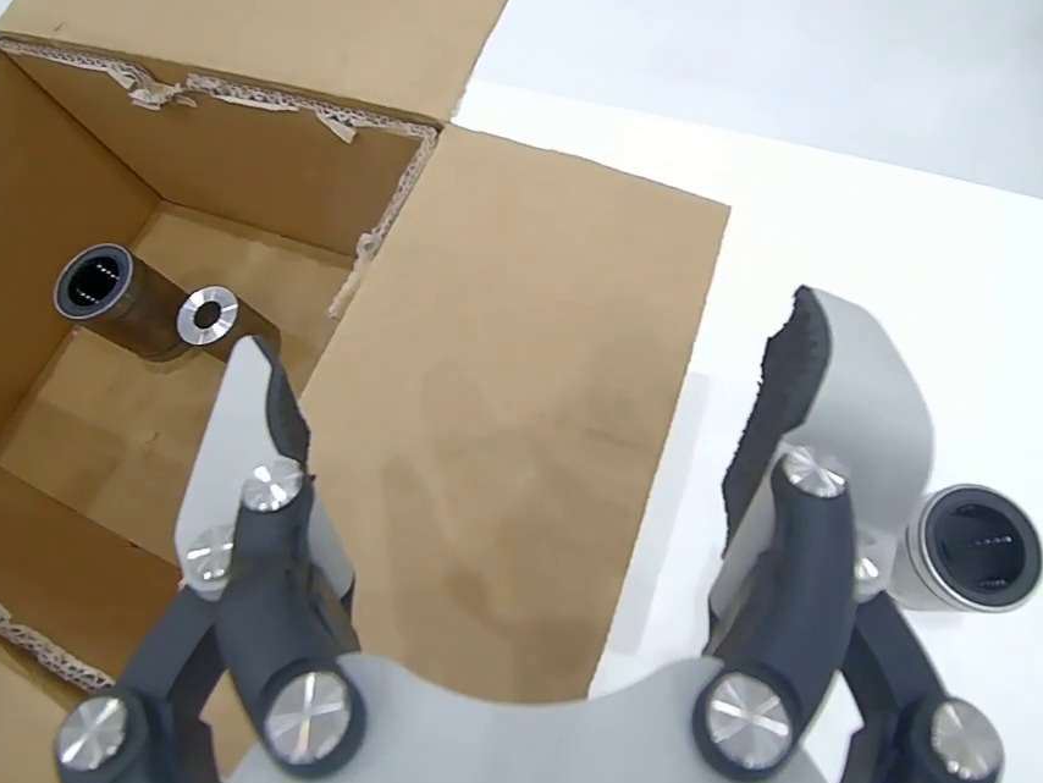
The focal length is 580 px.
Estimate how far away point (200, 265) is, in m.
0.419
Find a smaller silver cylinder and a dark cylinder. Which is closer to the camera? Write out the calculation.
Smaller silver cylinder: at (969, 550), depth: about 23.7 cm
Dark cylinder: at (105, 290), depth: about 36.1 cm
Compare the depths: 23.7 < 36.1
Closer to the camera: smaller silver cylinder
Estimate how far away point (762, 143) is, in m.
0.411
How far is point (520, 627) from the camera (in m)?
0.161
